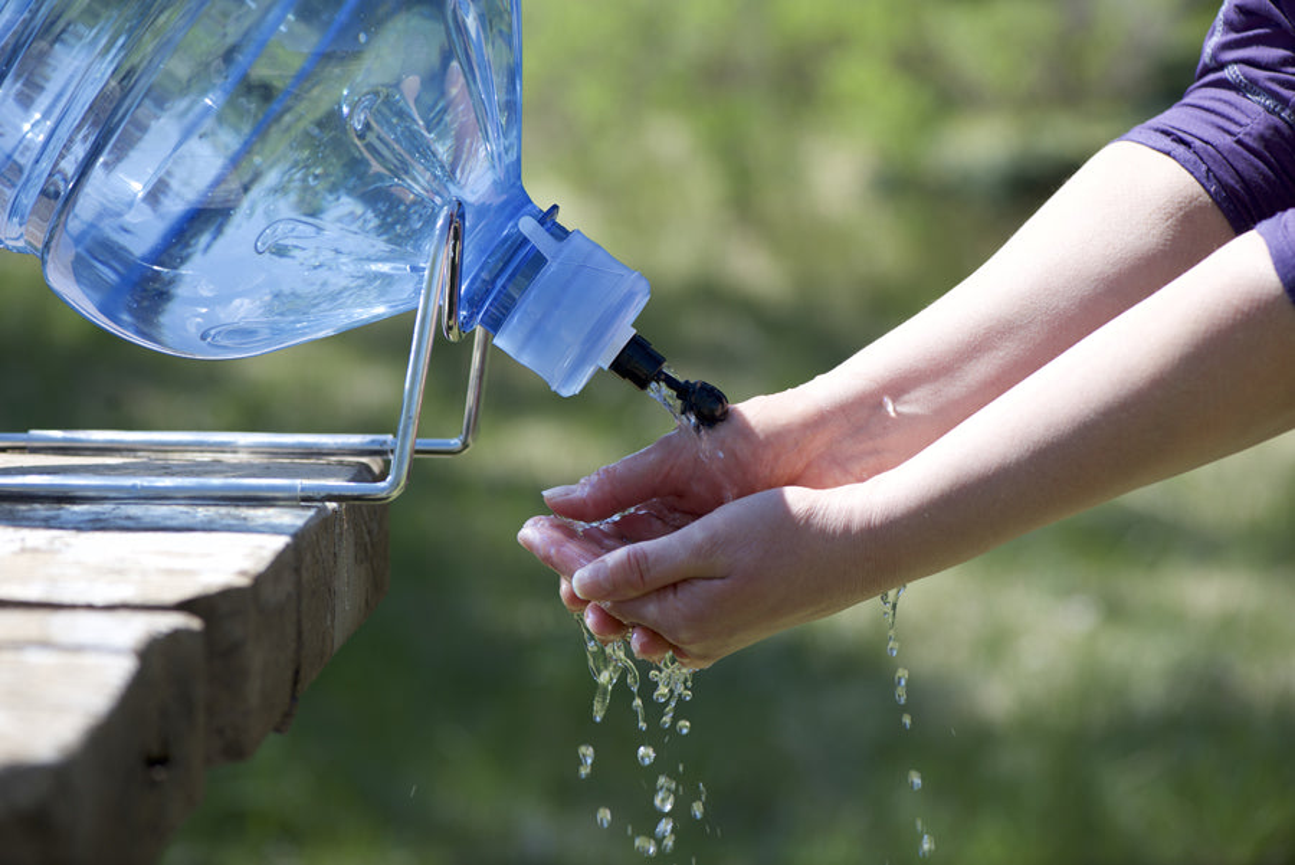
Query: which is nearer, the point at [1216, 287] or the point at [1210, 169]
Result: point at [1216, 287]
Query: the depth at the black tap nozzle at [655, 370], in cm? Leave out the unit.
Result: 74.5
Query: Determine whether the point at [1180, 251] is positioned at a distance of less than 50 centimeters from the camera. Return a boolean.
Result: False
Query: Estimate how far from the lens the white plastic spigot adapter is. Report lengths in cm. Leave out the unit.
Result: 71.6
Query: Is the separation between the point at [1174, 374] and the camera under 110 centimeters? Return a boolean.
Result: True
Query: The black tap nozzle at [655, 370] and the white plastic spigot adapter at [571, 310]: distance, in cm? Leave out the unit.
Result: 4.6
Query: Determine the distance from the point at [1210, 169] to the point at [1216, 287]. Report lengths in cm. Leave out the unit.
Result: 14.7
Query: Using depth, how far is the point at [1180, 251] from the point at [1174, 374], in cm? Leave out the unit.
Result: 14.7
